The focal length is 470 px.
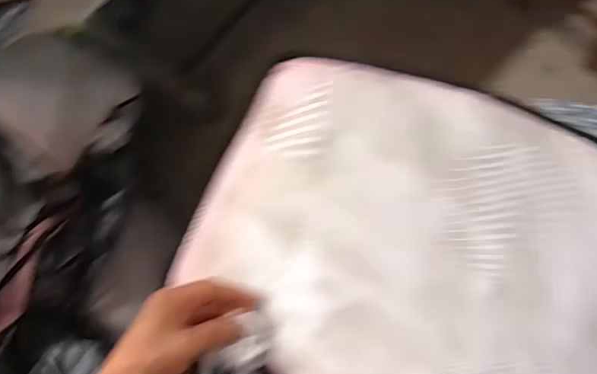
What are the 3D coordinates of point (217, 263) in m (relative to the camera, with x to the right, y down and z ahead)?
(-0.083, 0.076, 0.466)

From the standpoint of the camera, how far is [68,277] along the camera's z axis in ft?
2.89

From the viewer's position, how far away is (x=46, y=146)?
67.2 centimetres

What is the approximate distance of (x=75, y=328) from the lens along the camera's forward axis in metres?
0.82

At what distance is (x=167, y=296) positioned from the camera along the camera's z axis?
15.81 inches

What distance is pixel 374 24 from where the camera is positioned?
3.853 ft

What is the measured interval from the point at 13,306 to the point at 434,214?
0.76 meters

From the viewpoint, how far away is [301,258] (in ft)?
1.39

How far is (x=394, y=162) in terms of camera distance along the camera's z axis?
43.1 cm

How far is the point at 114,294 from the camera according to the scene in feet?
2.95

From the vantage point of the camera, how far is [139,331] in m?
0.37

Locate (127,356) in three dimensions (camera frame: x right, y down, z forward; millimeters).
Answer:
(-146, 135, 354)

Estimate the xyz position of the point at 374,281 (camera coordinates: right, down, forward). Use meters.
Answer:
(0.065, 0.081, 0.391)
